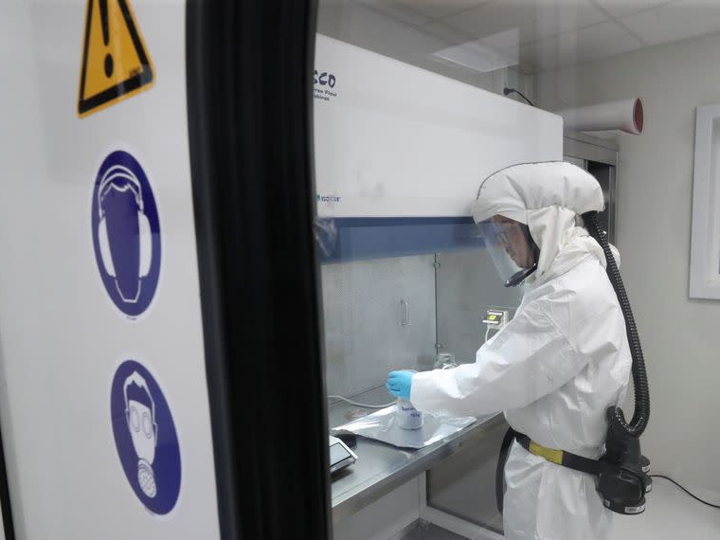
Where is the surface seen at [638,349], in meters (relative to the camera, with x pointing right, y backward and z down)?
(0.76, -1.25, 0.22)

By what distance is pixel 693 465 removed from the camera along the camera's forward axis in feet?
4.74

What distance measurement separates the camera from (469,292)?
1.77 m

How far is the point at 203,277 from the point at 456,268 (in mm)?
1587

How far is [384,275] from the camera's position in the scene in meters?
1.76

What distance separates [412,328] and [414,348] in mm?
84

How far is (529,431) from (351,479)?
0.49 m

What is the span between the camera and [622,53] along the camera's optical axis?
1.26 meters

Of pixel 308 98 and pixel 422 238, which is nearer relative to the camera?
pixel 308 98

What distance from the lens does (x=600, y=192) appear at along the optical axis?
3.97 ft

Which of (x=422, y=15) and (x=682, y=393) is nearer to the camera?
(x=682, y=393)

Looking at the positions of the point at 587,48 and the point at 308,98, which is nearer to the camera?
the point at 308,98

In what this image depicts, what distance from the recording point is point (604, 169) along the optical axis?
1.51 metres

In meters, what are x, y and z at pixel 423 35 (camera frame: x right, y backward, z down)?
(0.25, -1.77, -0.91)

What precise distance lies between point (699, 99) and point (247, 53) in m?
1.26

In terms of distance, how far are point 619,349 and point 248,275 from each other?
1.12 m

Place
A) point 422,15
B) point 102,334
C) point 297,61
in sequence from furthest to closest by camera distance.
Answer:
point 422,15 → point 102,334 → point 297,61

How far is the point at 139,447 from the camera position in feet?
1.25

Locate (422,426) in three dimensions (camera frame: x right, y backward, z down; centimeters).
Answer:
(19, -140, 48)

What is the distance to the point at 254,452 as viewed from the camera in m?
0.30

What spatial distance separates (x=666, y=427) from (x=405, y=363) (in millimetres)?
892

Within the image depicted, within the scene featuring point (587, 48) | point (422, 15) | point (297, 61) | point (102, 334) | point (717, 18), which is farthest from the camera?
point (422, 15)

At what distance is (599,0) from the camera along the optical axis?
4.26ft
